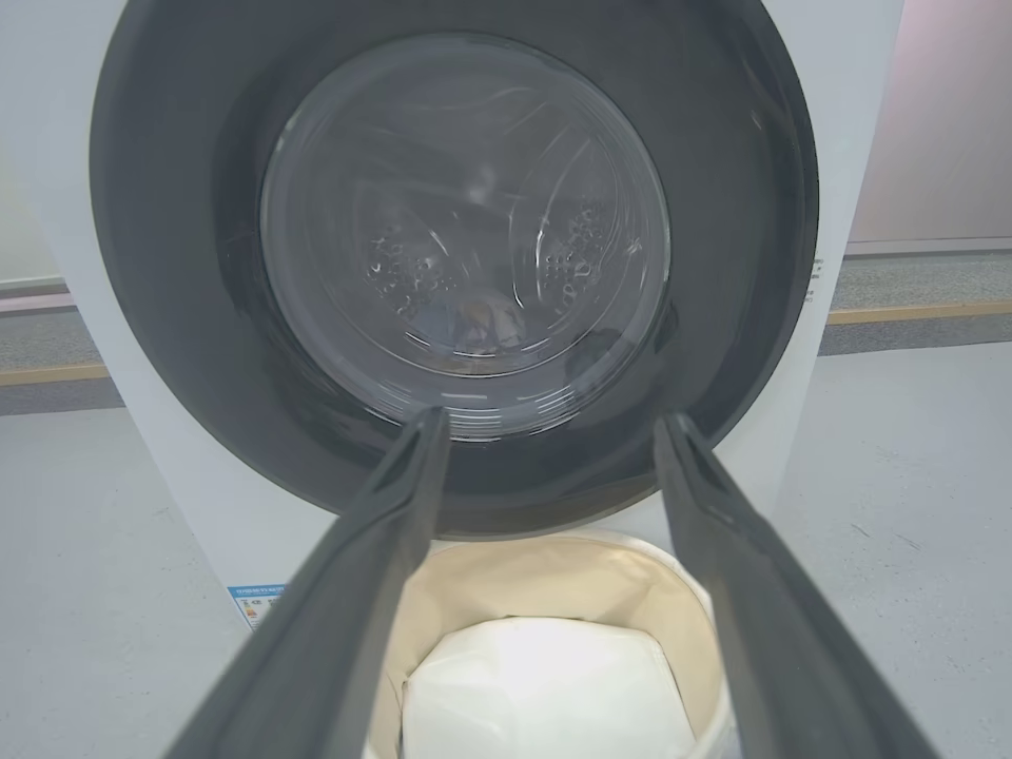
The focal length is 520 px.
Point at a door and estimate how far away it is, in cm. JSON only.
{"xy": [454, 220], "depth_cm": 38.1}
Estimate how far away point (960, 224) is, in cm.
151.8
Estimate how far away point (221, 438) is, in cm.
36.8
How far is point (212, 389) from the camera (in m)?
0.352
